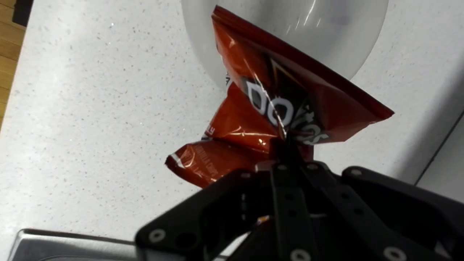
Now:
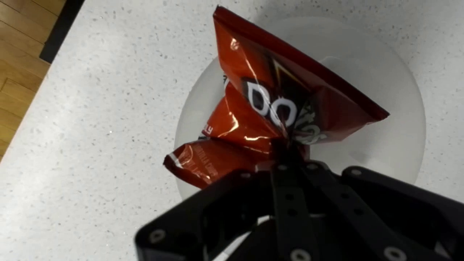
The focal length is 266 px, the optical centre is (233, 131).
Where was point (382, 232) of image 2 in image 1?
on the gripper
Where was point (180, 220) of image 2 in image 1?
on the gripper
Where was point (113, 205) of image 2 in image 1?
[127, 97]
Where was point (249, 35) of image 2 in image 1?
moved
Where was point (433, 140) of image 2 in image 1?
[405, 11]
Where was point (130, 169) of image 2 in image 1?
[136, 61]
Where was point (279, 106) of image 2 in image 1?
moved
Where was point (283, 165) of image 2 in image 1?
on the gripper
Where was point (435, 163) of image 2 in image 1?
[408, 34]
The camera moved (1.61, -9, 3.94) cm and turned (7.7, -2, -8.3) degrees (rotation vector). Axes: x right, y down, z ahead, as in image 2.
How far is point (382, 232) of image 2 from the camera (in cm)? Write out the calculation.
Match in image 1: it moves with the camera, so can't triangulate
Depth ≈ 7.7 cm
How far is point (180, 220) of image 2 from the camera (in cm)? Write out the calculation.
Match in image 1: it moves with the camera, so can't triangulate
Depth ≈ 9.3 cm
